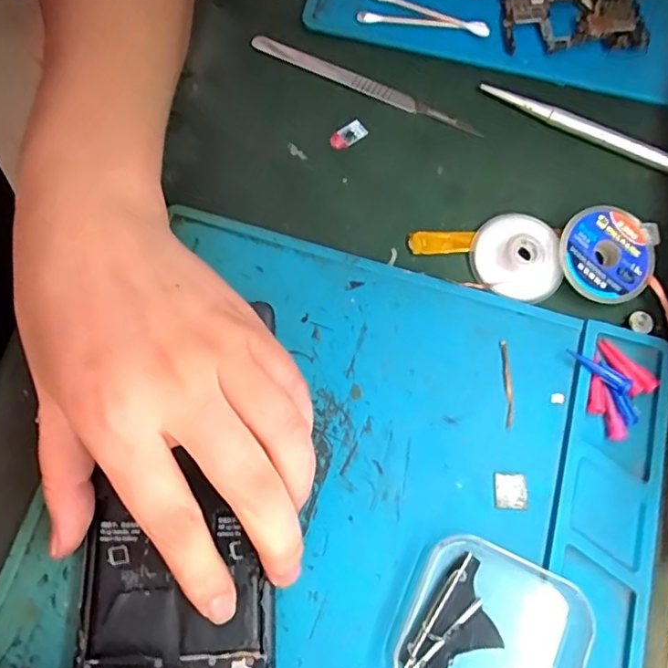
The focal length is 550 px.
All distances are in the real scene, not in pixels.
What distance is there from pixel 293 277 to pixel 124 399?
0.353ft

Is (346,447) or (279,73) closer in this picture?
(346,447)

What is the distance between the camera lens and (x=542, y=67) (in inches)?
11.95

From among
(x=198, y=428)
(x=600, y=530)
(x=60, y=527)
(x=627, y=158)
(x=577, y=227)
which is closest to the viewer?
(x=198, y=428)

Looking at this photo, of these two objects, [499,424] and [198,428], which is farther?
[499,424]

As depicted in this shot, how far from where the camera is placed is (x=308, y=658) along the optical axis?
213 millimetres

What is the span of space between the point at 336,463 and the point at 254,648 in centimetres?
7.6

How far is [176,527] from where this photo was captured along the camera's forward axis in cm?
18.7

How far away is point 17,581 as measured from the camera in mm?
216

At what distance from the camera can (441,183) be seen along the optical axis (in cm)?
28.6

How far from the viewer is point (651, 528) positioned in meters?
0.231

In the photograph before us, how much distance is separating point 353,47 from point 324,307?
0.513ft

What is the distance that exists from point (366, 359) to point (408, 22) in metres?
0.193

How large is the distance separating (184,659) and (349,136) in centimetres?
24.9

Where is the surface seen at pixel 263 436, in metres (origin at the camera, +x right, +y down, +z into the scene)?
(-0.025, 0.036, 0.193)

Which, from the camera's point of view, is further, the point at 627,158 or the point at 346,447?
the point at 627,158

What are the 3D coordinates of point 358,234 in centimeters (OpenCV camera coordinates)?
(1.2, -5.0, 27.5)

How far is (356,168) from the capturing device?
0.286 meters

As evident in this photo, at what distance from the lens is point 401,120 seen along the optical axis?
0.962 ft

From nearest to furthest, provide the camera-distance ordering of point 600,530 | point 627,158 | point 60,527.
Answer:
1. point 60,527
2. point 600,530
3. point 627,158

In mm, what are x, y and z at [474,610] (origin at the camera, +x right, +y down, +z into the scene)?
(55, 108, 218)

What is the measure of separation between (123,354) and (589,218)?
8.47 inches

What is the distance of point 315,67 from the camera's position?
0.976 ft
